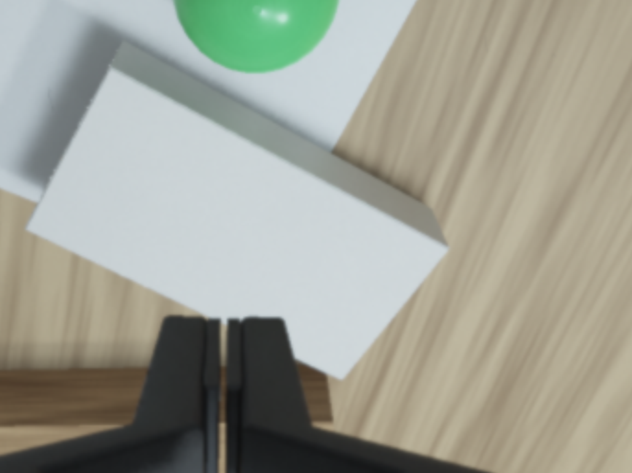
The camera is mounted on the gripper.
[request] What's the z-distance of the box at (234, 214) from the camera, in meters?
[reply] 0.295 m.
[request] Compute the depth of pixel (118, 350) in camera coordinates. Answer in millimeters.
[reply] 366 mm.
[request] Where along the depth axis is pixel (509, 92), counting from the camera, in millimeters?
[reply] 317 mm.
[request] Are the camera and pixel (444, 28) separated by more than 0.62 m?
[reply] No.
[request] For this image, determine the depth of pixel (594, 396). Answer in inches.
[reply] 15.7 in.
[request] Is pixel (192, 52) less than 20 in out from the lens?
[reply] Yes.
